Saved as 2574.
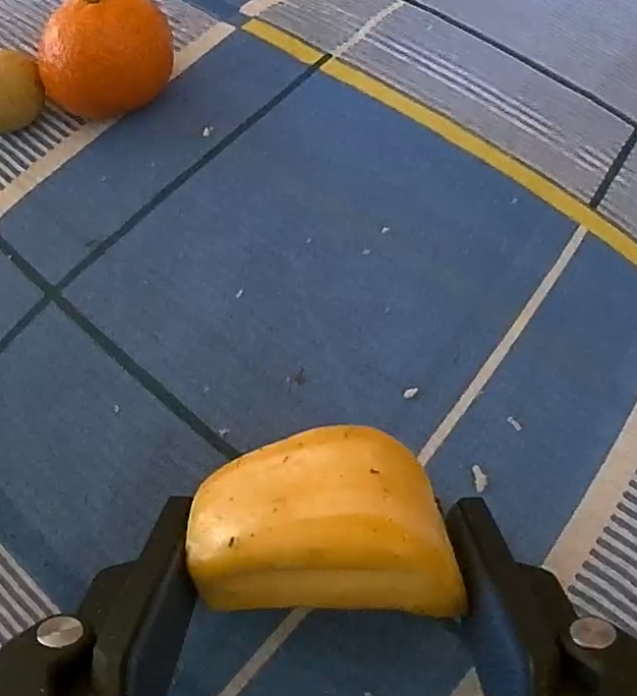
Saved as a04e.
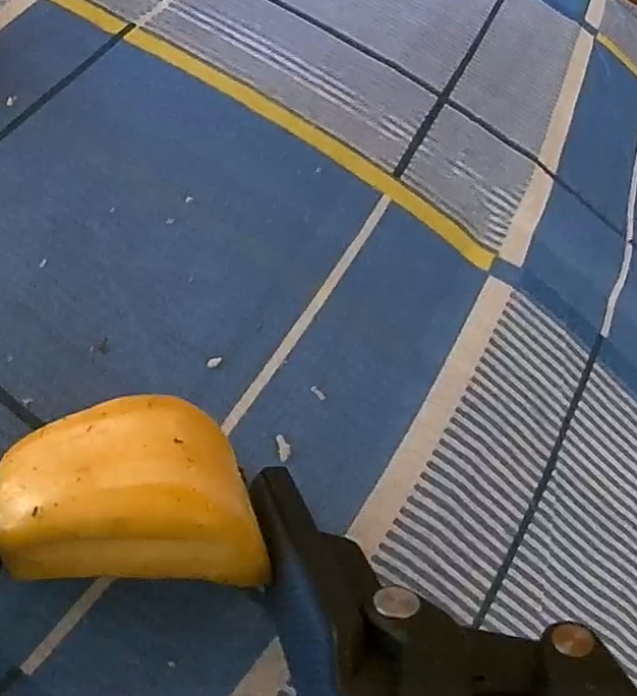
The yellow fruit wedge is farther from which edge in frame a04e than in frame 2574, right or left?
right
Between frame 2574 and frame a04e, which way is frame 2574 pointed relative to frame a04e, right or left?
left
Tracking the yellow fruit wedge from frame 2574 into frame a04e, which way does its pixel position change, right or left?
left
